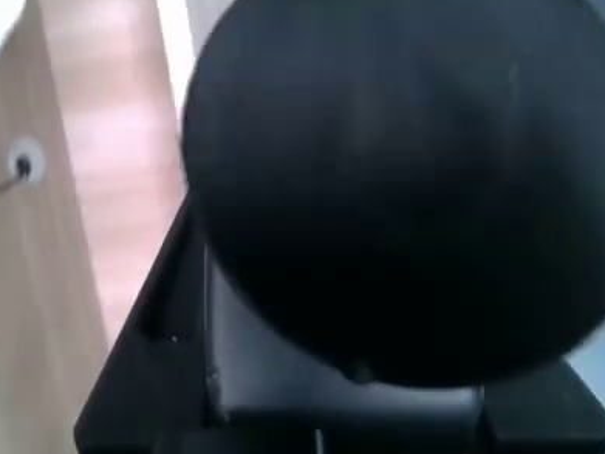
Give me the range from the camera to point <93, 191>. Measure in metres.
0.639 metres

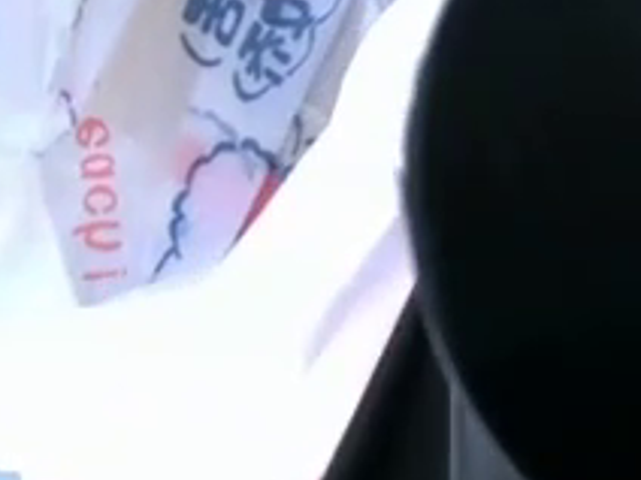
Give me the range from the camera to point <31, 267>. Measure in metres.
0.367 metres

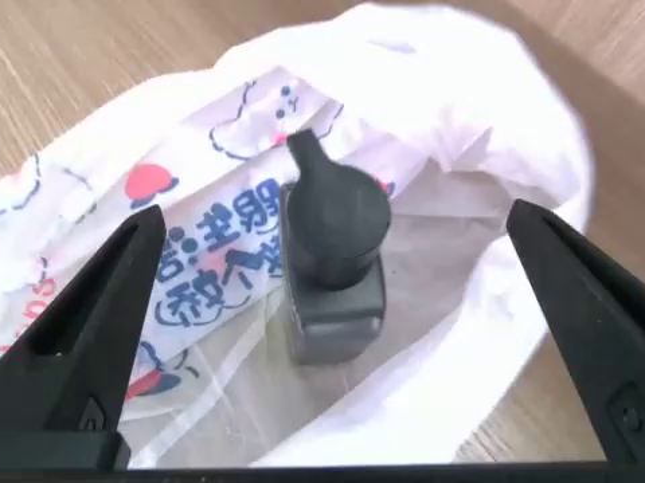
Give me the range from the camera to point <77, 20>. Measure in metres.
0.328 metres

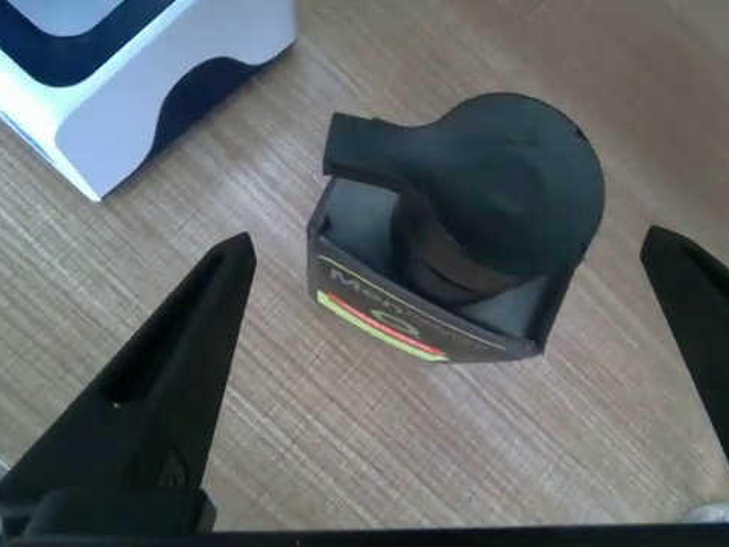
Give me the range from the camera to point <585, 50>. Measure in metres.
0.242 metres

